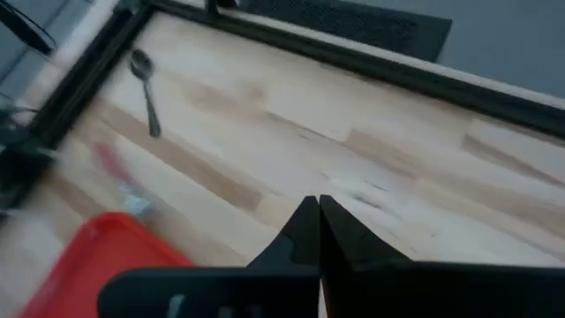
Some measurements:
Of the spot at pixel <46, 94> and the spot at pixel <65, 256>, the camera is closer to the spot at pixel <65, 256>.
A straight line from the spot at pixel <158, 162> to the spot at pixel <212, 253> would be 16.2 cm long.
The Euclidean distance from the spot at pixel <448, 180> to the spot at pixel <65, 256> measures 49.6 cm.
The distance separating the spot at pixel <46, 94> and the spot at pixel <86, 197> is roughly 25.9 cm.
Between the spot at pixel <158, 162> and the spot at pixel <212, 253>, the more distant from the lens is the spot at pixel <158, 162>.
